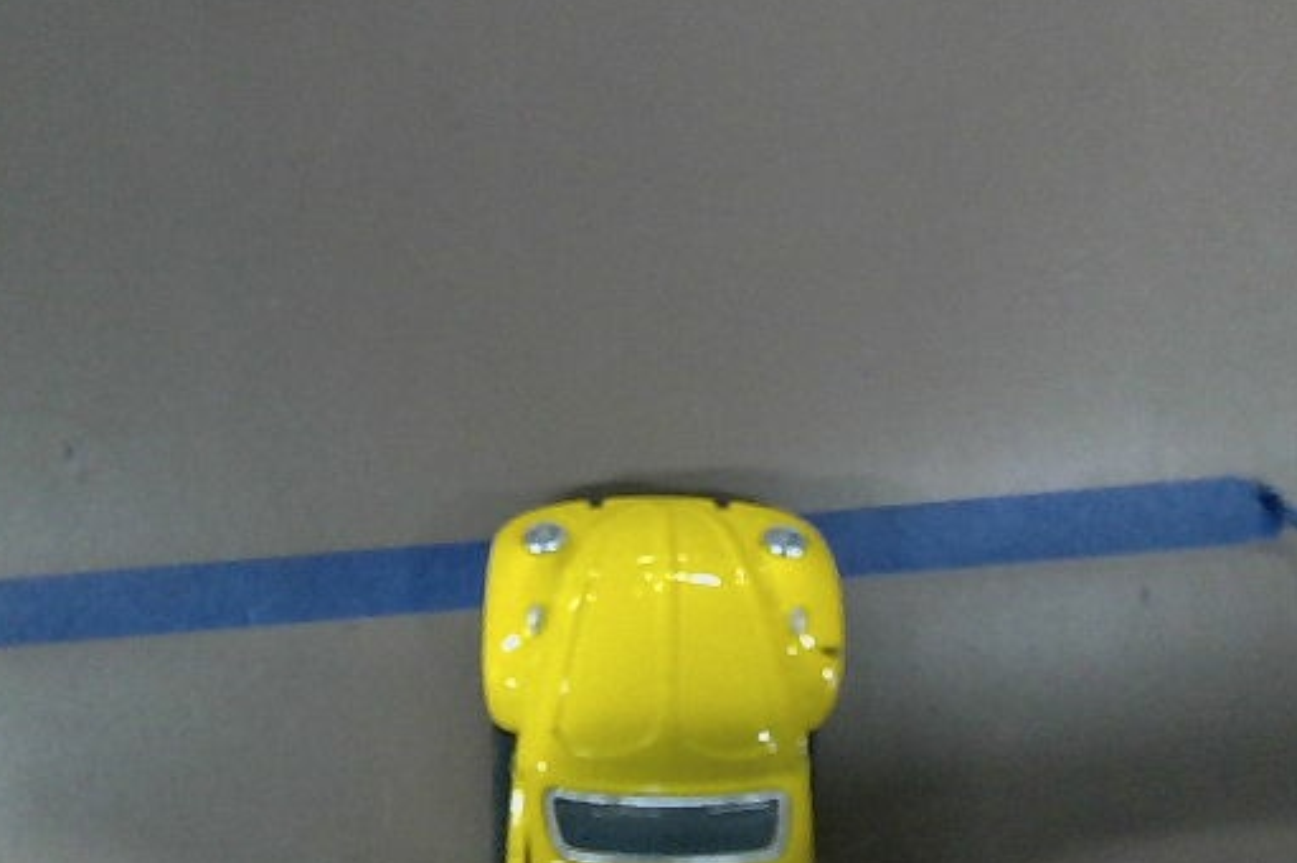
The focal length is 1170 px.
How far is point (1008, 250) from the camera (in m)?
0.169
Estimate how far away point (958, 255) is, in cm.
16.9
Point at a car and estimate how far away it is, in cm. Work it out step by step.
Pixel: (658, 783)
Edges: (503, 828), (813, 828)
Size in the image = 813 - 503 = 310 px
Real size ≈ 3.9 cm
Distance from the camera = focal length * real size / size in the image = 1170 * 3.9 / 310 = 14.7 cm
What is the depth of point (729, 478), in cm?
17.4
